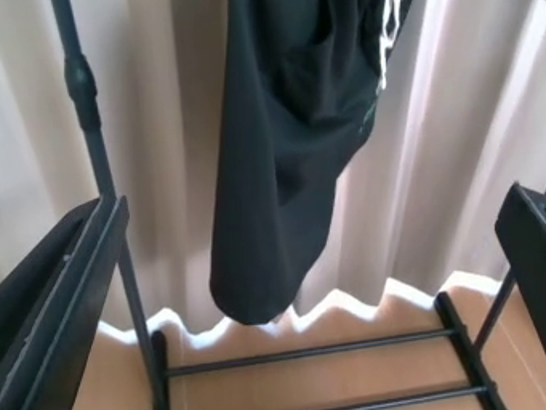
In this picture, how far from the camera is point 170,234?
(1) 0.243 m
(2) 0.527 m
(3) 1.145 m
3
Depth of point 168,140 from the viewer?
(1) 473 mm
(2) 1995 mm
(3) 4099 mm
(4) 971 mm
4
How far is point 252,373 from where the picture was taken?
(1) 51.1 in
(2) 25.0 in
1
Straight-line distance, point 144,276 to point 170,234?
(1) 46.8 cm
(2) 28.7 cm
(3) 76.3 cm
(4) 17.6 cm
4
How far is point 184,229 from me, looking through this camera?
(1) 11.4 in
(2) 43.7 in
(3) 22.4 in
2
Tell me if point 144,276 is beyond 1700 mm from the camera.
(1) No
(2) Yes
1
